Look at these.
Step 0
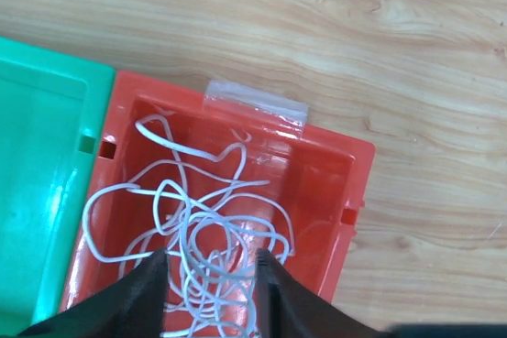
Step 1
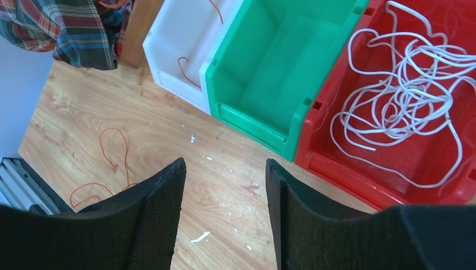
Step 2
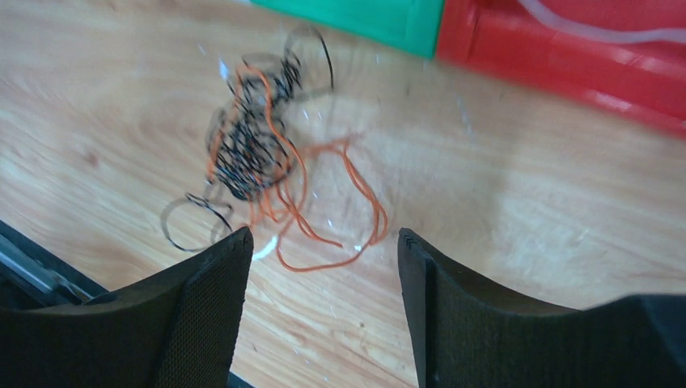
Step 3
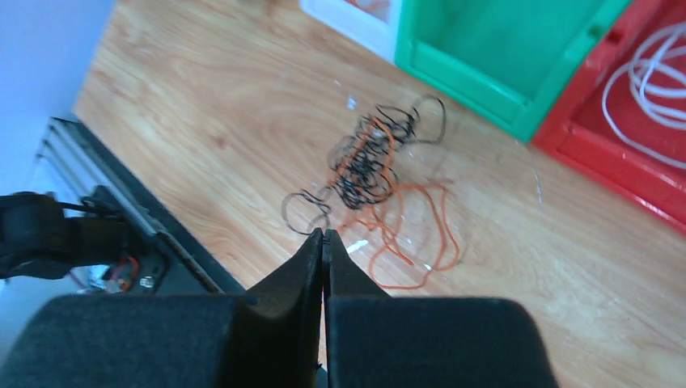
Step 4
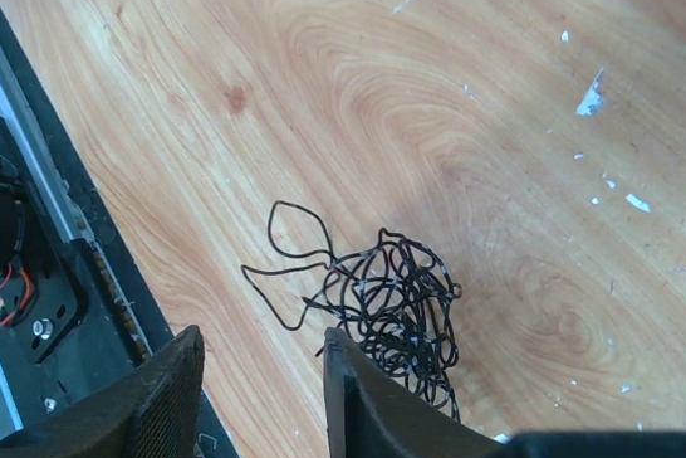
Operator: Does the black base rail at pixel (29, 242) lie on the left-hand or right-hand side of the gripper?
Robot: Left.
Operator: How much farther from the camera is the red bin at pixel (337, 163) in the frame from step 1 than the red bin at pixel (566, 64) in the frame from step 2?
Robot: 8.1 cm.
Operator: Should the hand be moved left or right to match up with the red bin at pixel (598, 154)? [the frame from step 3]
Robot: Right.
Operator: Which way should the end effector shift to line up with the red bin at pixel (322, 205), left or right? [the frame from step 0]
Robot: Right.
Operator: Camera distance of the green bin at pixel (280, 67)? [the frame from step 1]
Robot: ~31.1 cm.
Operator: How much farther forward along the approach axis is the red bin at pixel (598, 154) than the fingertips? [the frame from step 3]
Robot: ~6.8 cm.
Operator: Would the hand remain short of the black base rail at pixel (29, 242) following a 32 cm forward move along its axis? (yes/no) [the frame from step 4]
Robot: No.
